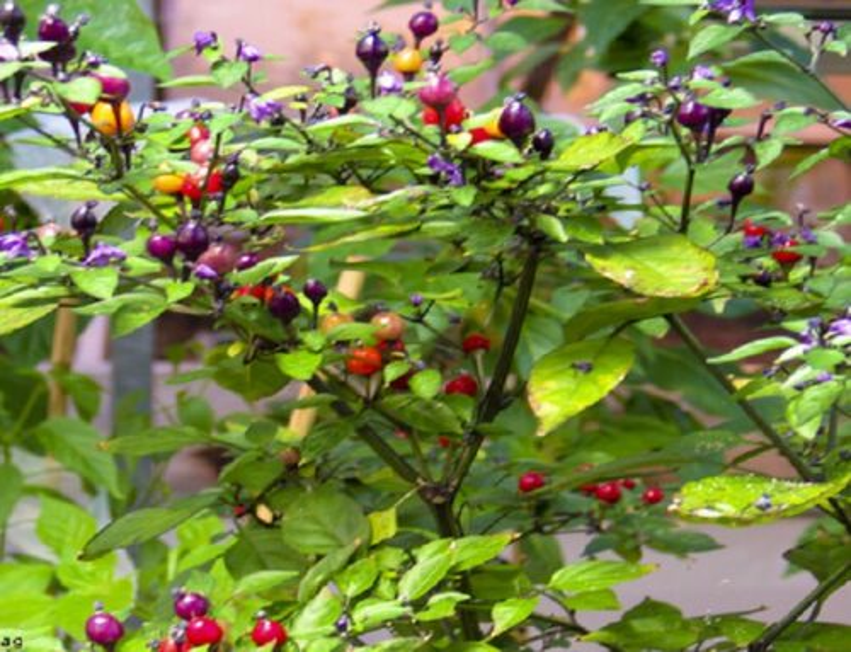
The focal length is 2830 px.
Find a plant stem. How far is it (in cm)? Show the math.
Position in the image: (501, 368)
Opposite edges: (453, 494), (538, 245)
Size in the image = √((538 - 453)² + (494 - 245)²) = 263 px
Actual size ≈ 11.7 cm
Distance = focal length · actual size / size in the image = 2830 · 11.7 / 263 = 125.9 cm
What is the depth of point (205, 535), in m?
1.69
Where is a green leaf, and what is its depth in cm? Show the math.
Position in the image: (147, 525)
Opposite edges: (80, 555), (218, 494)
Size in the image = √((218 - 80)² + (555 - 494)²) = 151 px
Actual size ≈ 6.8 cm
Distance = focal length · actual size / size in the image = 2830 · 6.8 / 151 = 127.4 cm
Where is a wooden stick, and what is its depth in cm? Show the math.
Position in the image: (351, 291)
Opposite edges: (296, 434), (359, 257)
Size in the image = √((359 - 296)² + (434 - 257)²) = 188 px
Actual size ≈ 11.0 cm
Distance = focal length · actual size / size in the image = 2830 · 11.0 / 188 = 165.6 cm
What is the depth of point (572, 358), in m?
1.22
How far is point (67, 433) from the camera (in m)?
1.74
